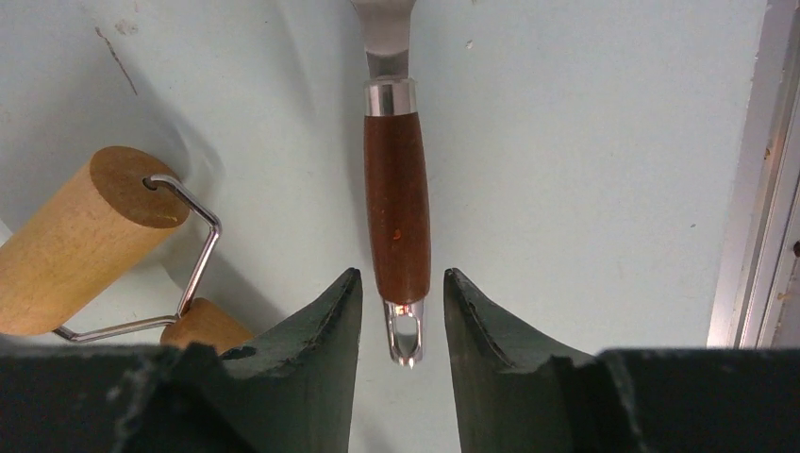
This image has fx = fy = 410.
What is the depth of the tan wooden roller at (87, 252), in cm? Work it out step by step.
Actual size: about 3.8 cm
Endpoints: (45, 204), (112, 281)
Size in the image = sqrt((112 - 45)^2 + (281 - 204)^2) = 102 px
Distance = focal length * actual size / size in the image = 410 * 3.8 / 102 = 15.3 cm
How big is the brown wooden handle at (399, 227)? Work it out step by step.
Actual size: about 7.6 cm
Endpoints: (392, 116), (404, 304)
Size in the image = sqrt((404 - 392)^2 + (304 - 116)^2) = 188 px
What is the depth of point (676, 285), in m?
0.21
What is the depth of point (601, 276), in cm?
21.1
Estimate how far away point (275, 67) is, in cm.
15.8
